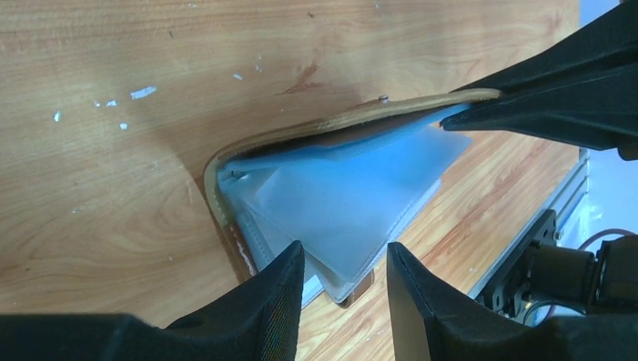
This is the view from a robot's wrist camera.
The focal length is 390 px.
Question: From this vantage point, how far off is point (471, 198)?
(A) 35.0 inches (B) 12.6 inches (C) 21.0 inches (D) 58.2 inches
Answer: (B)

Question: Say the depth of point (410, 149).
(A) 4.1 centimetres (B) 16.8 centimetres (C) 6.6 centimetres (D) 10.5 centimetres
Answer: (B)

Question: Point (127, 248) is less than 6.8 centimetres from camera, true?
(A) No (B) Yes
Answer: (A)

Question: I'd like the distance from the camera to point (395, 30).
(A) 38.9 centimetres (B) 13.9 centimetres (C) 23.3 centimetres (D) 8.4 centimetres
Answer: (C)

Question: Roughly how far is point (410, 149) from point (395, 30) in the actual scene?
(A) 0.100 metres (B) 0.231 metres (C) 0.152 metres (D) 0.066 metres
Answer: (A)

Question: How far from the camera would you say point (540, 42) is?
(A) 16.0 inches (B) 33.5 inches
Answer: (A)

